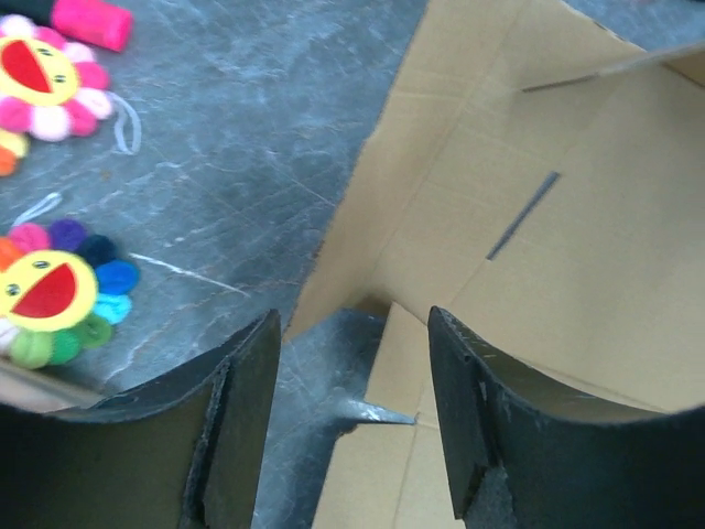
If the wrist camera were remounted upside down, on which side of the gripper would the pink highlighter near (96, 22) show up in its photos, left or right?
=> Right.
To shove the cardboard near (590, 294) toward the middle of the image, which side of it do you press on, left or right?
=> Right.
